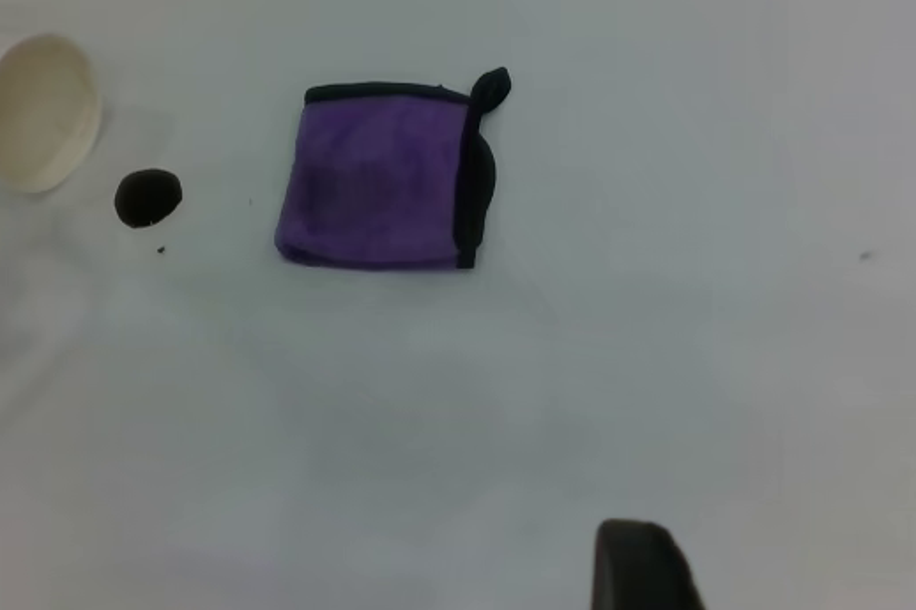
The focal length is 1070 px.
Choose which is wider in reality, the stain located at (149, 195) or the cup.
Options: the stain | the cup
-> the cup
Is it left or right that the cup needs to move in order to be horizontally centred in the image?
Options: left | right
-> right
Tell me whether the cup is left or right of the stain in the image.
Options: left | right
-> left
